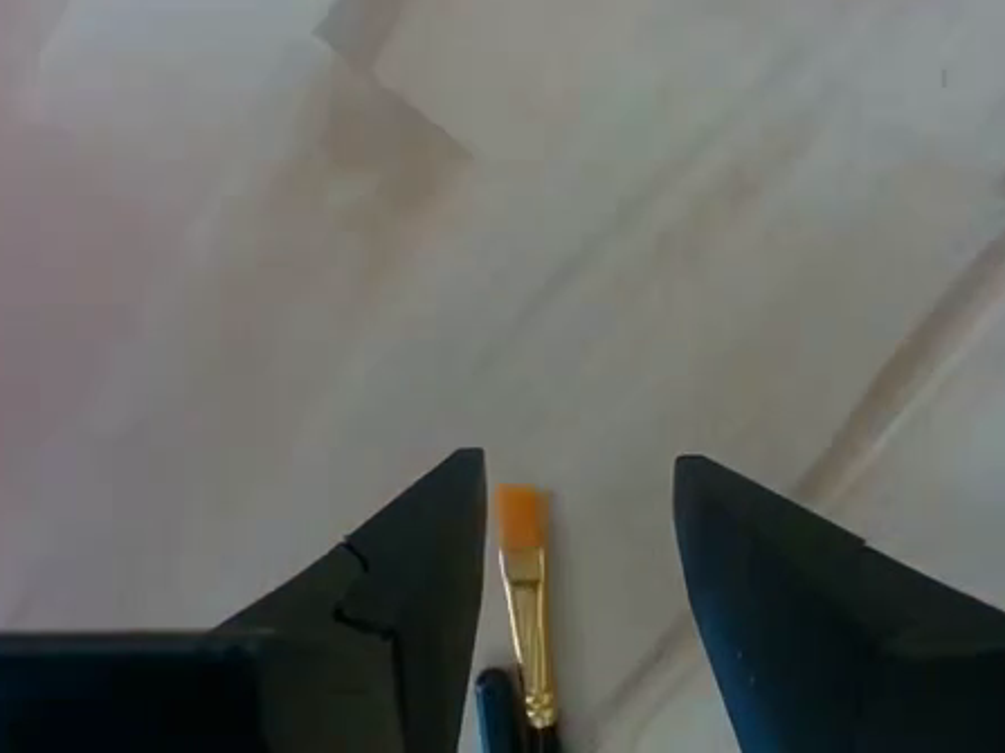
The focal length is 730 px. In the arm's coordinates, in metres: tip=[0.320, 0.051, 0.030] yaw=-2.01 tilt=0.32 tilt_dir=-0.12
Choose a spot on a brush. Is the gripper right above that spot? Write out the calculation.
Brush: at (520, 497)
Where the gripper would land: (584, 453)
Gap right in the image ≈ -0.011 m
Gap up in the image ≈ -0.009 m
Image right, in the arm's axes = (cos(yaw), sin(yaw)) = (cos(-2.01), sin(-2.01)) = (-0.425, -0.905)
Image up, in the arm's axes = (-sin(yaw), cos(yaw)) = (0.905, -0.425)
Move = gap right × image right + gap up × image up = -0.011 × (-0.425, -0.905) + (-0.009) × (0.905, -0.425) = (-0.003, 0.014) m
Target = tip + move = (0.320, 0.051) + (-0.003, 0.014) = (0.317, 0.065) m
Distance to move = √((-0.003)² + 0.014²) = 0.014 m
Lined up (within 0.02 m)? 0.014 < 0.02, so yes
